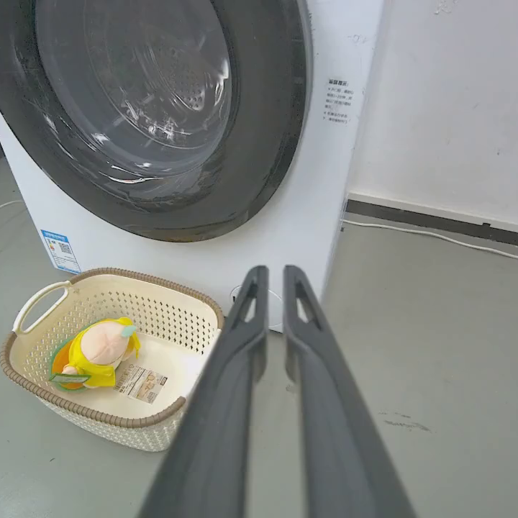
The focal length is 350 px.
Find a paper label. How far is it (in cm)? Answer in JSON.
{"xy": [55, 239], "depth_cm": 73.0}
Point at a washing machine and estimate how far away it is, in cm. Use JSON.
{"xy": [173, 105], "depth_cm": 52.6}
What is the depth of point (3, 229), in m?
0.969
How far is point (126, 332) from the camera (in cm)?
54.4
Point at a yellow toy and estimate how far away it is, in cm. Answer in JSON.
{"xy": [91, 355], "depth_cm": 52.2}
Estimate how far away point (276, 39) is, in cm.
35.5
